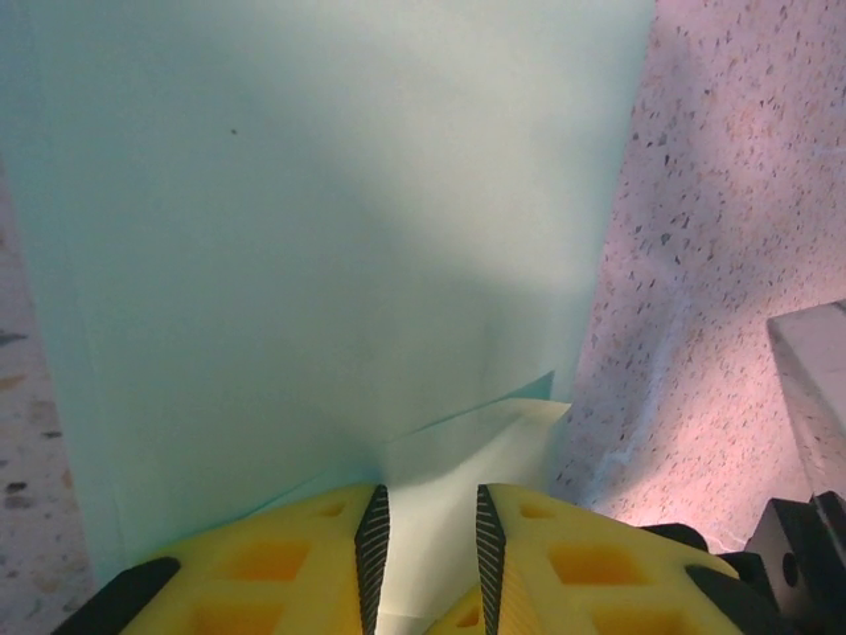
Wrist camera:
- finger-to-paper seen at [312, 221] gap: 5.6 centimetres
